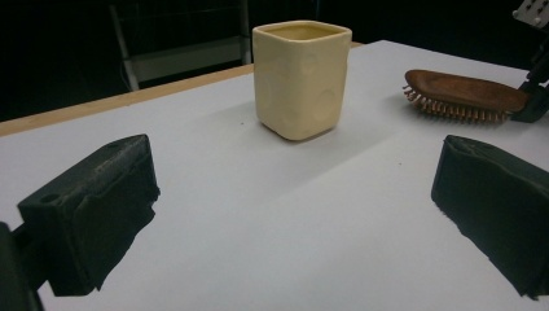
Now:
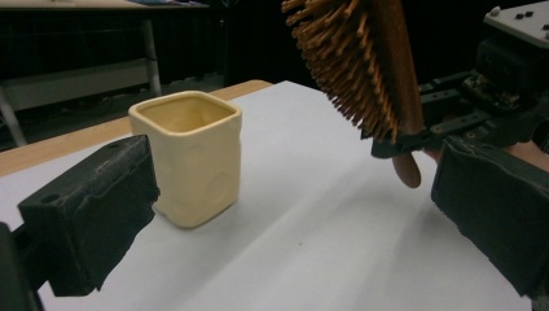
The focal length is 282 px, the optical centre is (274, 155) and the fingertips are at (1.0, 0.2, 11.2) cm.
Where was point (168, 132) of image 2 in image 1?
[289, 40]
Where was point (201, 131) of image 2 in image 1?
[317, 41]
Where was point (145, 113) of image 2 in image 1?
[267, 32]
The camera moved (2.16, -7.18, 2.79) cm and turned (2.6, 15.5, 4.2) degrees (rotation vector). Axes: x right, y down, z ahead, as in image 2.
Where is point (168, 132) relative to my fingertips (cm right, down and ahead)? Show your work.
In image 1: (289, 40)
Lens distortion: small
Corrected for the turn = (289, 40) rotated by (-2.6, -15.5, -4.2) degrees = (204, 54)
Shift in y = 54 − 132 = -78 px
Pixels from centre = 54 − 155 = -101 px
Depth = (focal length × move down − pixels from centre × move ahead) ÷ shift = (282 × (-7.18) − (-101) × 2.79) ÷ (-78) = (-2024.76 − (-281.79)) ÷ (-78) = -1742.97 ÷ (-78) = 22.3 cm
Right of the camera = (x − centre x) × depth ÷ focal length = (168 − 274) × 22.3 ÷ 282 = -8.4 cm
Down from the camera = (y − centre y) × depth ÷ focal length = (132 − 155) × 22.3 ÷ 282 = -1.8 cm
From the fingertips = (right, down, depth) − fingertips = (-8.4, -1.8, 22.3) − (1.0, 0.2, 11.2) = (-9.4, -2.0, 11.1) cm
Is that point where the fingertips would close? no
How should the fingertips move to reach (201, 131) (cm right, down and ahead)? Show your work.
In image 1: (317, 41)
Lens distortion: small
Corrected for the turn = (317, 41) rotated by (-2.6, -15.5, -4.2) degrees = (232, 56)
Shift in y = 56 − 131 = -75 px
Pixels from centre = 56 − 155 = -99 px
Depth = (focal length × move down − pixels from centre × move ahead) ÷ shift = (282 × (-7.18) − (-99) × 2.79) ÷ (-75) = (-2024.76 − (-276.21)) ÷ (-75) = -1748.55 ÷ (-75) = 23.3 cm
Right of the camera = (x − centre x) × depth ÷ focal length = (201 − 274) × 23.3 ÷ 282 = -6.0 cm
Down from the camera = (y − centre y) × depth ÷ focal length = (131 − 155) × 23.3 ÷ 282 = -2.0 cm
From the fingertips = (right, down, depth) − fingertips = (-6.0, -2.0, 23.3) − (1.0, 0.2, 11.2) = (-7.0, -2.2, 12.1) cm
Is that point where the fingertips would close? no
